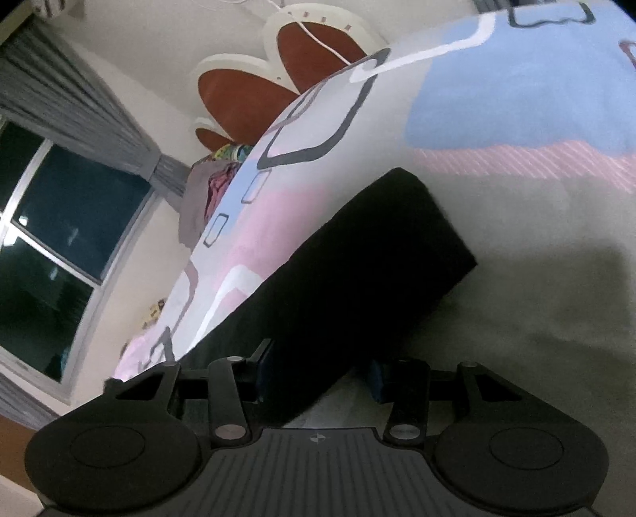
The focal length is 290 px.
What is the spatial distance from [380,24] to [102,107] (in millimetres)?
1711

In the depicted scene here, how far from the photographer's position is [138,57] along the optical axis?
1043 millimetres

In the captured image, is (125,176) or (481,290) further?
(125,176)

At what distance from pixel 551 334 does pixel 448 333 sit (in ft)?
0.19

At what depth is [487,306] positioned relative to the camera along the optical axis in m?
0.14

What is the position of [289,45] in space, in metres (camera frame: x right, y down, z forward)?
(-0.074, -0.668, 0.667)

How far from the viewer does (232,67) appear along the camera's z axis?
0.85 metres

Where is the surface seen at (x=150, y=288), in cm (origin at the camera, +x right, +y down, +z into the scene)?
(-104.4, 7.3, 168.8)

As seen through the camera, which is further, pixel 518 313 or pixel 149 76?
pixel 149 76

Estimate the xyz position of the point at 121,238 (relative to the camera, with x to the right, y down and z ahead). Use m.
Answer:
(-1.215, -0.245, 1.586)

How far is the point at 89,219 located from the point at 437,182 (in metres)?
1.98

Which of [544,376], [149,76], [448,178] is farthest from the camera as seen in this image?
[149,76]

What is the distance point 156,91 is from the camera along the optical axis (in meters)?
1.36

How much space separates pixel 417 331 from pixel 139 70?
75.09 inches

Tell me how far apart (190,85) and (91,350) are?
169.1 cm

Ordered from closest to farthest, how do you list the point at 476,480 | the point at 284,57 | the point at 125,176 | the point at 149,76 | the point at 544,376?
the point at 476,480
the point at 544,376
the point at 284,57
the point at 149,76
the point at 125,176

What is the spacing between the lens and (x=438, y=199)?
0.20 m

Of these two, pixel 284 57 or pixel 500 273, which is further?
pixel 284 57

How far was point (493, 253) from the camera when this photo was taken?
0.15 m

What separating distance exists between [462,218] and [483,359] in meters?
0.09

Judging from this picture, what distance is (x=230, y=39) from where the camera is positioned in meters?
0.77

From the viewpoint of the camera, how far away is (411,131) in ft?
0.83

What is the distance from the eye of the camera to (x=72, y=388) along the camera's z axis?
1.44 metres
